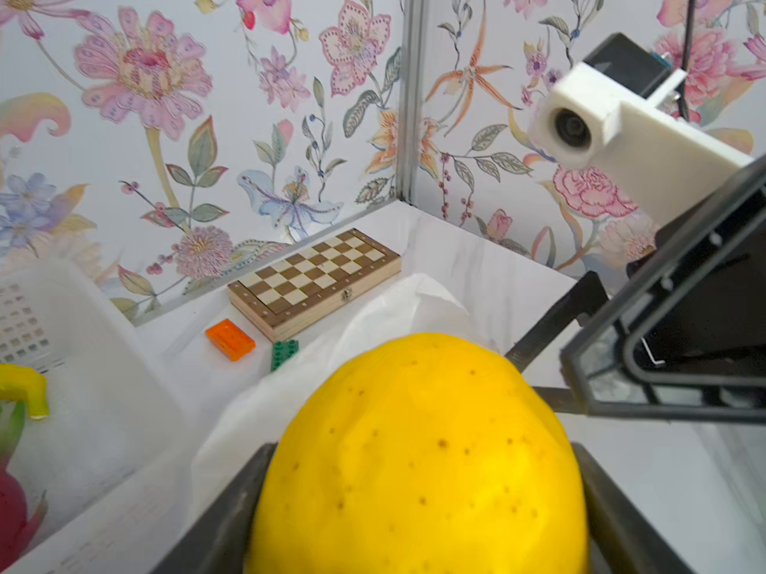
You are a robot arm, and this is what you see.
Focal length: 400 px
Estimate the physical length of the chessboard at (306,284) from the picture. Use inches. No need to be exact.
9 in.
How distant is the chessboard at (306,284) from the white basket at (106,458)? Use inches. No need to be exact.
11 in.
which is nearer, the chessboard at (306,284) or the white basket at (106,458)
The white basket.
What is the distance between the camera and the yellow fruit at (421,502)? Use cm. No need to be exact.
7 cm.
